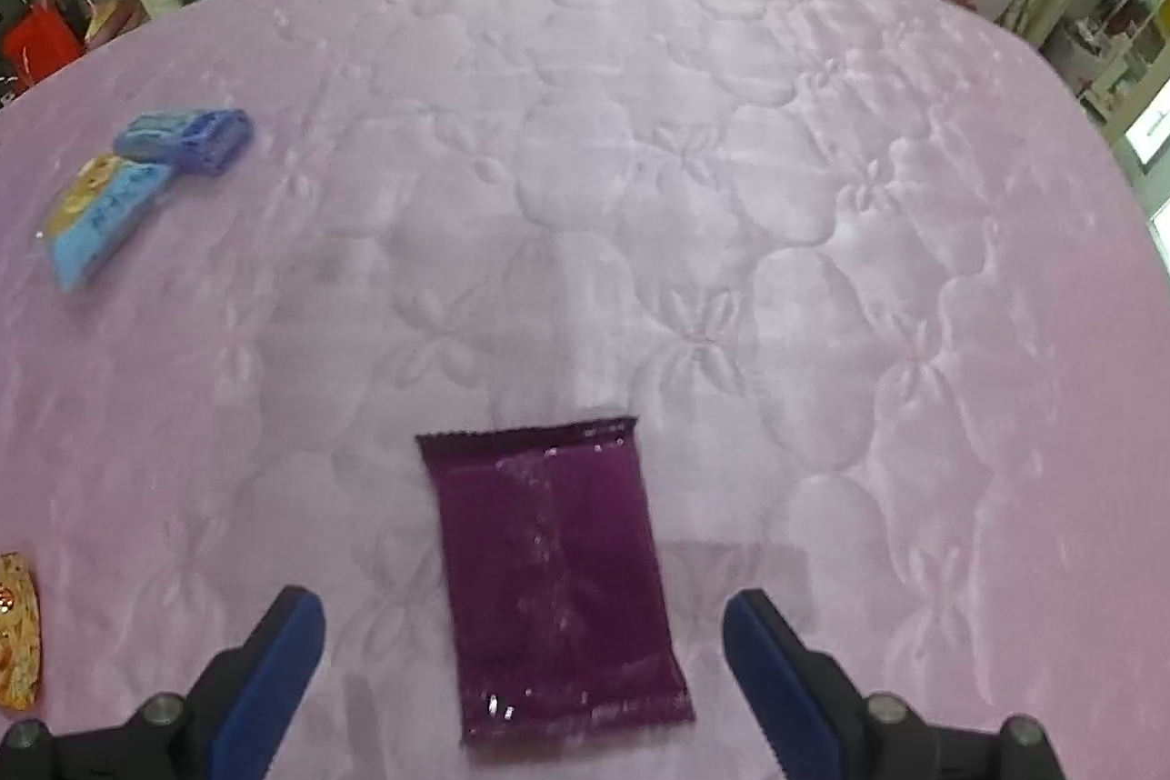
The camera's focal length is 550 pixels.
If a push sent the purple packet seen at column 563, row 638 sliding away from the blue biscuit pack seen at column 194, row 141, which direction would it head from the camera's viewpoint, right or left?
Right
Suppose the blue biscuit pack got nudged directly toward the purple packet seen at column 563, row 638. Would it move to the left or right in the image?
Right
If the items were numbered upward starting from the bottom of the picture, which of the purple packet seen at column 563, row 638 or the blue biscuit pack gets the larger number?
The blue biscuit pack
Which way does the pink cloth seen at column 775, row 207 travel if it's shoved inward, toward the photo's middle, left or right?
Left
